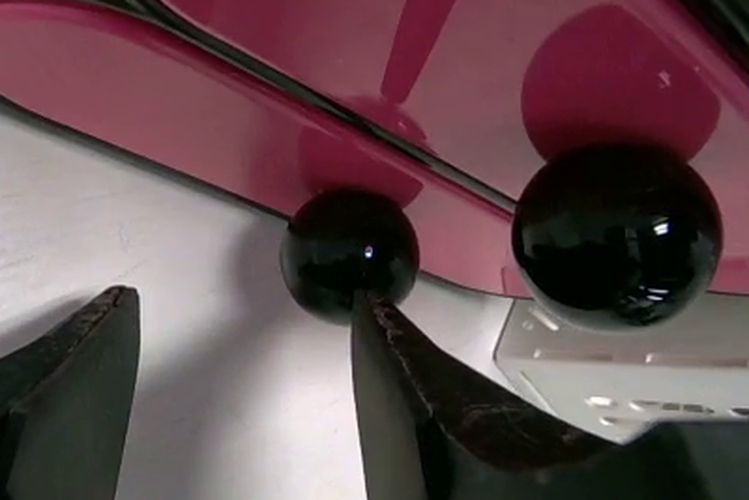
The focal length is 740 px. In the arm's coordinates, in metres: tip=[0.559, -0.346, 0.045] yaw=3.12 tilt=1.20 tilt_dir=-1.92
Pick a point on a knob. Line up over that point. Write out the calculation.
Knob: pixel (616, 235)
Where the gripper would land: (164, 312)
Error right in the image ≈ 0.015 m
Error up in the image ≈ 0.006 m
Image right, in the arm's axes = (cos(yaw), sin(yaw)) = (cos(3.12), sin(3.12)) = (-1.000, 0.022)
Image up, in the arm's axes = (-sin(yaw), cos(yaw)) = (-0.022, -1.000)
Move = error right × image right + error up × image up = 0.015 × (-1.000, 0.022) + 0.006 × (-0.022, -1.000) = (-0.015, -0.006) m
New position = tip + move = (0.559, -0.346) + (-0.015, -0.006) = (0.544, -0.352) m
Distance to move = √((-0.015)² + (-0.006)²) = 0.016 m
Lined up before the move (within 0.02 m)? 0.016 < 0.02, so yes
